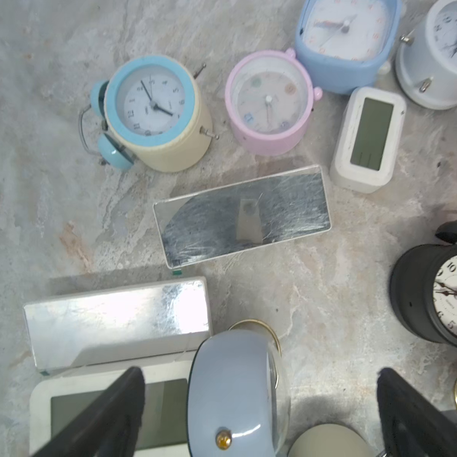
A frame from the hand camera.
The black twin-bell alarm clock at [455, 291] is located 20.2 cm from the end effector's fingertips.
In the wrist camera image, the vertical offset of the small white clock at [366, 151] from the gripper's pointing line is 4.3 cm up.
The arm's lateral step to align the jaws with the small white clock at [366, 151] is 9.4 cm to the right.
Looking down the gripper's axis, the fingertips are behind the small white clock at [366, 151] by 18.4 cm.
